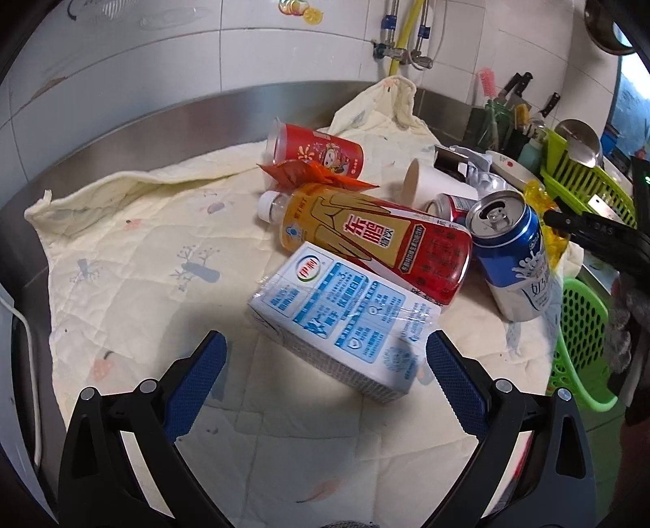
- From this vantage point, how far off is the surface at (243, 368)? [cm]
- 15.2 centimeters
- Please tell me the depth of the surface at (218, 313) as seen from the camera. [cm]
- 17.8 centimeters
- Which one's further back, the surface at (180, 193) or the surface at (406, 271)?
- The surface at (180, 193)
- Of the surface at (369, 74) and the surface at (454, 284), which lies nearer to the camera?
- The surface at (454, 284)
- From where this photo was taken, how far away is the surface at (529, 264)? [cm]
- 13.8 centimeters
